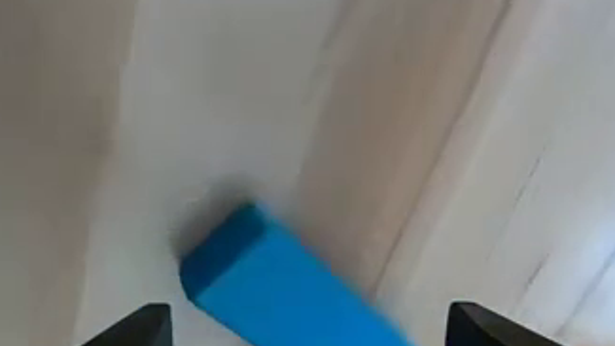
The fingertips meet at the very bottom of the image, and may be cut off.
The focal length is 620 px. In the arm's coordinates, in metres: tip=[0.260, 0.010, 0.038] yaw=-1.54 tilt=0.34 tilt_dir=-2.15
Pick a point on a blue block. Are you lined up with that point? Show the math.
Blue block: pixel (260, 282)
Going straight down, the gripper lands at: (254, 235)
Error right in the image: about 0.002 m
Error up in the image: about -0.013 m
Image right, in the arm's axes = (cos(yaw), sin(yaw)) = (cos(-1.54), sin(-1.54)) = (0.031, -1.000)
Image up, in the arm's axes = (-sin(yaw), cos(yaw)) = (1.000, 0.031)
Move = error right * image right + error up * image up = 0.002 * (0.031, -1.000) + (-0.013) * (1.000, 0.031) = (-0.013, -0.002) m
Target = tip + move = (0.260, 0.010) + (-0.013, -0.002) = (0.247, 0.008) m
Length of the move = sqrt((-0.013)^2 + (-0.002)^2) = 0.013 m
Lined up (within 0.02 m)? 0.013 < 0.02, so yes
